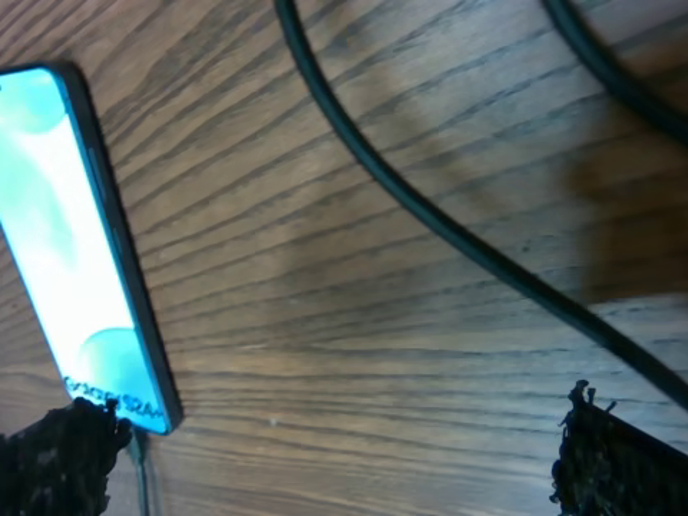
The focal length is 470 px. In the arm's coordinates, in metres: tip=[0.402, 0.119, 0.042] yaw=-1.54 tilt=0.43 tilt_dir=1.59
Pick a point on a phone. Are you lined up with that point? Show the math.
Phone: pixel (23, 108)
Spot straight below the gripper: (415, 310)
Error right in the image ≈ -0.146 m
Error up in the image ≈ 0.051 m
Image right, in the arm's axes = (cos(yaw), sin(yaw)) = (cos(-1.54), sin(-1.54)) = (0.031, -1.000)
Image up, in the arm's axes = (-sin(yaw), cos(yaw)) = (1.000, 0.031)
Move = error right · image right + error up · image up = -0.146 · (0.031, -1.000) + 0.051 · (1.000, 0.031) = (0.046, 0.148) m
New position = tip + move = (0.402, 0.119) + (0.046, 0.148) = (0.448, 0.267) m
Distance to move = √(0.046² + 0.148²) = 0.155 m
Lined up (within 0.02 m)? 0.155 ≥ 0.02, so no
